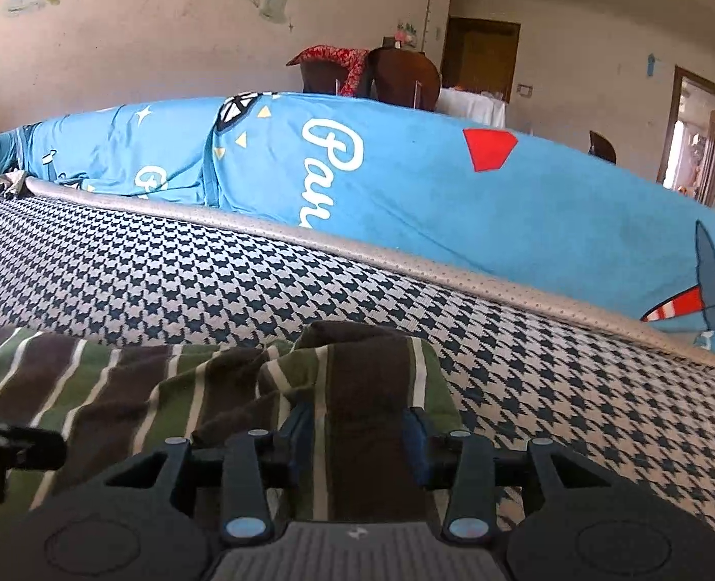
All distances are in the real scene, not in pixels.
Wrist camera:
- line length pixel x=656, y=222 to pixel x=39, y=362: 56.9 centimeters.
- depth difference (pixel x=656, y=222 farther than pixel x=550, y=560): 27.5 centimeters.
- direct distance pixel x=573, y=179–pixel x=550, y=560: 39.7 centimeters.
- viewer distance to pixel x=573, y=179: 34.5 centimeters.
- depth to pixel x=227, y=287: 31.2 centimeters.
